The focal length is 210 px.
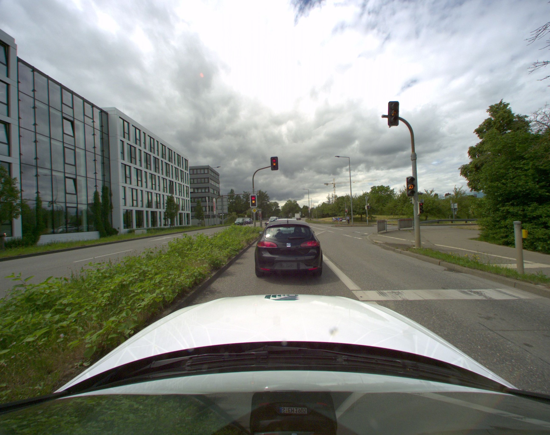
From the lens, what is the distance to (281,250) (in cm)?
491

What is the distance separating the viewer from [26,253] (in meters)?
9.48

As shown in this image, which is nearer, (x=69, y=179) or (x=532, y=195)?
(x=532, y=195)

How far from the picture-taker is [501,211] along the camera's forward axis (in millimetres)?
9891

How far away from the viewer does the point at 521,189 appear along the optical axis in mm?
8615

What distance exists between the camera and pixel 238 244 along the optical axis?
9.44 meters

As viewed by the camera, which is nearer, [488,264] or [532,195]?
[488,264]

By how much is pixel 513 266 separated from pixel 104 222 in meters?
39.3

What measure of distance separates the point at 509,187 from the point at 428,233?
6.30m

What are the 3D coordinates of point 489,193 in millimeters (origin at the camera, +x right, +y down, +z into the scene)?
(10533, -1141, 10292)

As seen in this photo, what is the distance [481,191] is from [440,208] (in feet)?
123

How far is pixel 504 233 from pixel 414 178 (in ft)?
19.1

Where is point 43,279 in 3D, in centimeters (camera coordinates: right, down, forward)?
(-645, 171, 565)

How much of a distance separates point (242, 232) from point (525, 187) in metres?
13.0

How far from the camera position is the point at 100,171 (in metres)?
30.5

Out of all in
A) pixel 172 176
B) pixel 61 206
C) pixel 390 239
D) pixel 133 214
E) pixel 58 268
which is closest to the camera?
pixel 58 268

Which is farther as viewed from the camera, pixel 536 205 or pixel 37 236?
pixel 37 236

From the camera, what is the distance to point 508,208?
934cm

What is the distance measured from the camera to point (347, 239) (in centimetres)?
1336

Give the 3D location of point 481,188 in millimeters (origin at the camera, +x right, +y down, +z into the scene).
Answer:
(11421, -1534, 11602)

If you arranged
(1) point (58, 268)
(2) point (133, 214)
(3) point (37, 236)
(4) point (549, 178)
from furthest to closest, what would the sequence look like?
1. (2) point (133, 214)
2. (3) point (37, 236)
3. (4) point (549, 178)
4. (1) point (58, 268)

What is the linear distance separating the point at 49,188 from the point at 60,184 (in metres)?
1.34

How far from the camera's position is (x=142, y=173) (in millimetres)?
36277
